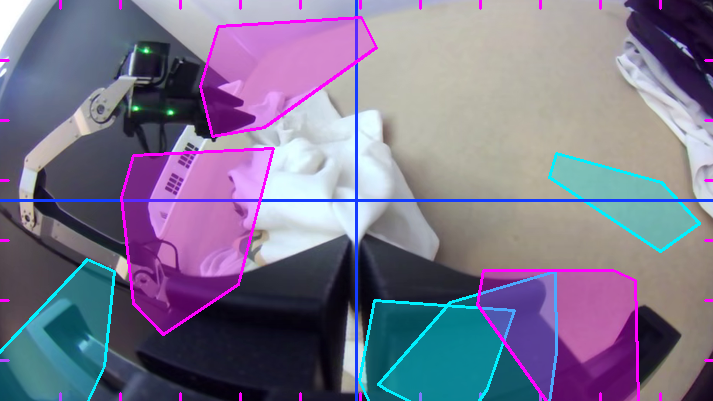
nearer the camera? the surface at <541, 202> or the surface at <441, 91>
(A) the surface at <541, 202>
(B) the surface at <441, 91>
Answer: (A) the surface at <541, 202>
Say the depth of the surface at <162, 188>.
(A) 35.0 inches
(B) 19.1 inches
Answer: (A) 35.0 inches
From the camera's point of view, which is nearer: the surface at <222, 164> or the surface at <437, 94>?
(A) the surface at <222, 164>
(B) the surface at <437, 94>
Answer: (B) the surface at <437, 94>
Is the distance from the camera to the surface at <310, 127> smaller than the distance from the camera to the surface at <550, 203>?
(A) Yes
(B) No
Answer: (B) No
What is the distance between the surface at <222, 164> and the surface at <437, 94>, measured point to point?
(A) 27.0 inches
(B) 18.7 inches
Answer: (B) 18.7 inches
